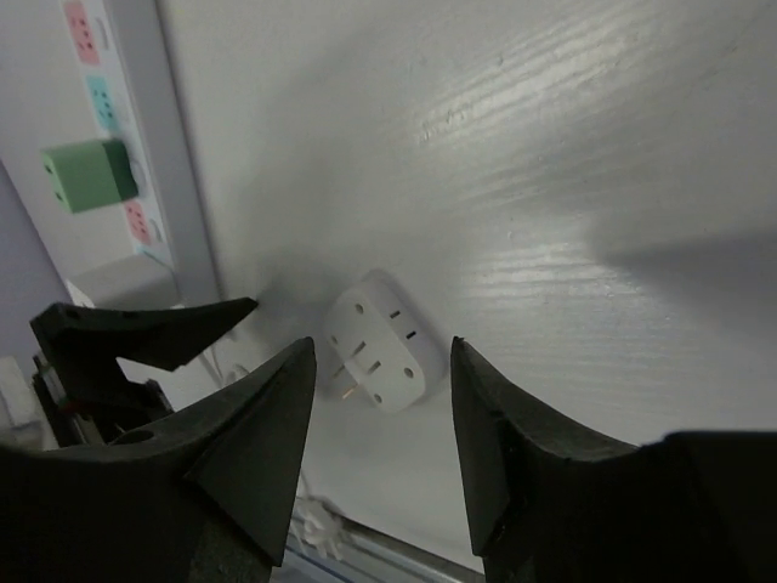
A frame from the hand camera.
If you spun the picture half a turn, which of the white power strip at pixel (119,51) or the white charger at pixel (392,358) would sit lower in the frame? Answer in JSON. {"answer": "the white power strip"}
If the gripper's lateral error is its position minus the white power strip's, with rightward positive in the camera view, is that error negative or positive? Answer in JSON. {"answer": "positive"}
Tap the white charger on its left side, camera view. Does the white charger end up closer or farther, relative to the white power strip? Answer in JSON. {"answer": "farther"}
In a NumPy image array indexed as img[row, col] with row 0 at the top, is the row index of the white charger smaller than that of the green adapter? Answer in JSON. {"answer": "no"}
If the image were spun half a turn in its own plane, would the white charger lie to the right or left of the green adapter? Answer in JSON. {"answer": "left"}
